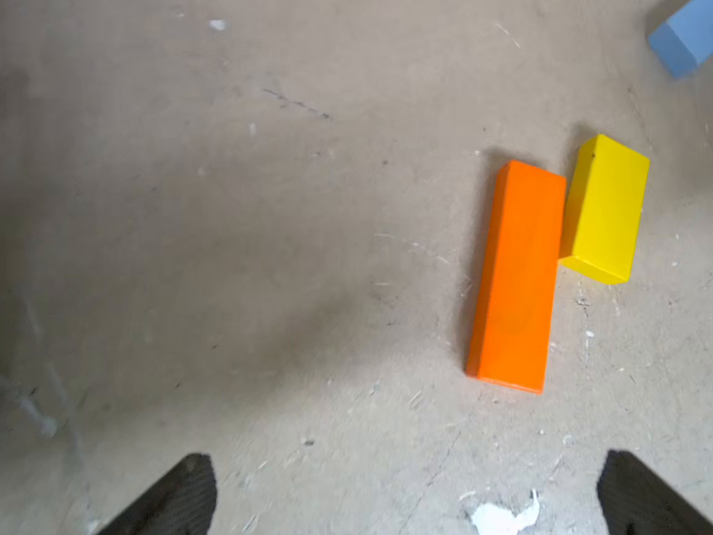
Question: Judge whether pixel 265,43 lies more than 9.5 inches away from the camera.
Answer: Nope

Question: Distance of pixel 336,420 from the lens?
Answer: Approximately 0.164 meters.

